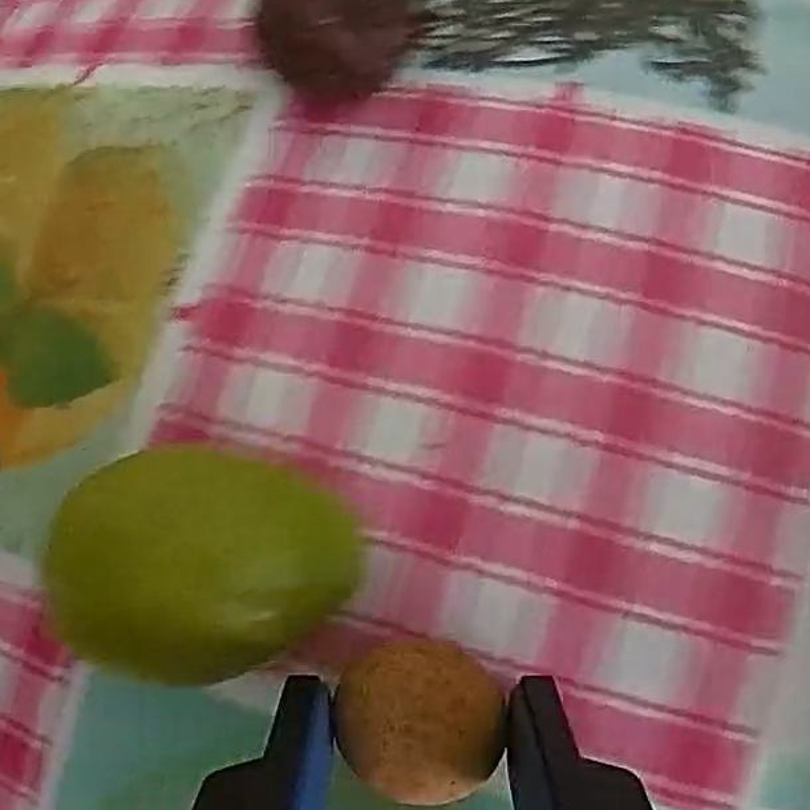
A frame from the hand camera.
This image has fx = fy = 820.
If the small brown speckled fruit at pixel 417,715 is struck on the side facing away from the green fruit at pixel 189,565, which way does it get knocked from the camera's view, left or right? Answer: left
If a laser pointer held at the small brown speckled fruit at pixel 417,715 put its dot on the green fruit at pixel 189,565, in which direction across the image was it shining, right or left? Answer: left
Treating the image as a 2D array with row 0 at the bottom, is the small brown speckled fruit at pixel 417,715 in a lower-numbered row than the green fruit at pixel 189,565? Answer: yes
